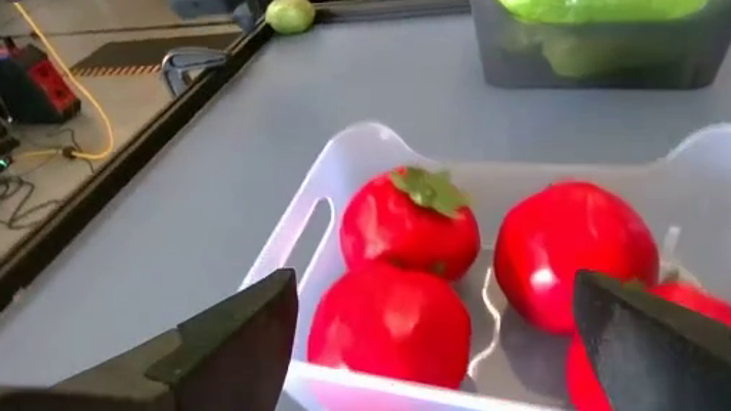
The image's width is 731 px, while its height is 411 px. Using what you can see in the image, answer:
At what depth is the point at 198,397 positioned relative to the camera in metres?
0.066

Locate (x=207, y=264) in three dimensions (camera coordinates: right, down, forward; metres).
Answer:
(-0.107, 0.040, 0.322)

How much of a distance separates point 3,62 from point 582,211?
295.9 centimetres

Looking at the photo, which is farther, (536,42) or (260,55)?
(260,55)

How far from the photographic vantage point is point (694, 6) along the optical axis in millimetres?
296

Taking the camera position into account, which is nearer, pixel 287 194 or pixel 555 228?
pixel 555 228

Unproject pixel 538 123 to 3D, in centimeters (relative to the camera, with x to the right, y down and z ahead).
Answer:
(13.2, -6.2, 34.7)

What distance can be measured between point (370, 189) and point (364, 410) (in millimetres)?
96

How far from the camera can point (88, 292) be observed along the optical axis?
0.328 metres

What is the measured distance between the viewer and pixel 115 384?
0.059m

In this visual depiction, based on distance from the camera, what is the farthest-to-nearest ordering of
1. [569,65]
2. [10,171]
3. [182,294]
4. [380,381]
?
[10,171] > [569,65] > [182,294] > [380,381]

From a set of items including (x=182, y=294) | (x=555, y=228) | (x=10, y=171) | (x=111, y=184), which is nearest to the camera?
(x=555, y=228)

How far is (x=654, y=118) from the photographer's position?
1.054ft

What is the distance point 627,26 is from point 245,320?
0.346 meters

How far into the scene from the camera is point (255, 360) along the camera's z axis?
84mm

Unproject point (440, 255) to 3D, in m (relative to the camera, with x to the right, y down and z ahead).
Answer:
(0.034, 0.022, 0.204)

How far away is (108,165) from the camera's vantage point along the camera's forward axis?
1.386ft

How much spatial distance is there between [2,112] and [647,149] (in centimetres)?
318.0

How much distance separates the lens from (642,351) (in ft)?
0.254

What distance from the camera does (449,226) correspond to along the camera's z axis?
207 mm

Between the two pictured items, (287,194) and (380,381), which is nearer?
(380,381)

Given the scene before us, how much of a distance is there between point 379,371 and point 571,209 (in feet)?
0.332

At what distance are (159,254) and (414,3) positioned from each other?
40.3 cm
